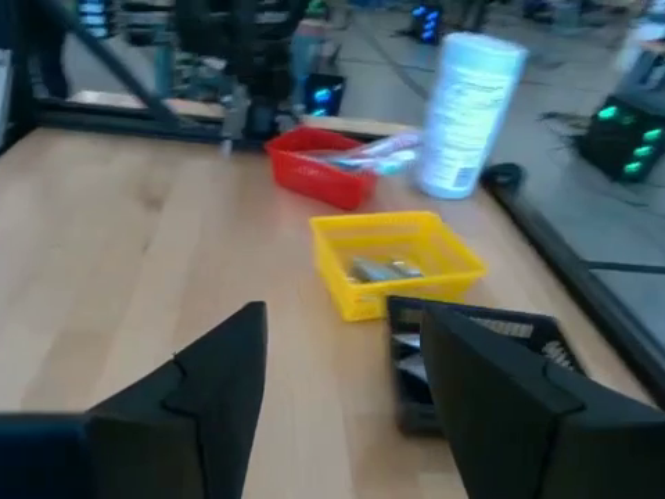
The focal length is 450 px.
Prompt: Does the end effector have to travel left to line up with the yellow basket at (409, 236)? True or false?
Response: False.

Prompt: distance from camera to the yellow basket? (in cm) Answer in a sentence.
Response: In camera coordinates, the yellow basket has a depth of 52.6 centimetres.

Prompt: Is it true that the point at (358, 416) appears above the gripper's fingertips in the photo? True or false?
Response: False.

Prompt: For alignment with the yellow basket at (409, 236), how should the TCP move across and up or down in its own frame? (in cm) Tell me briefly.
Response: Go 10.8 centimetres right and 11.6 centimetres down.

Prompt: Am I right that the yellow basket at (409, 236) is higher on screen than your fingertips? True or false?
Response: True.

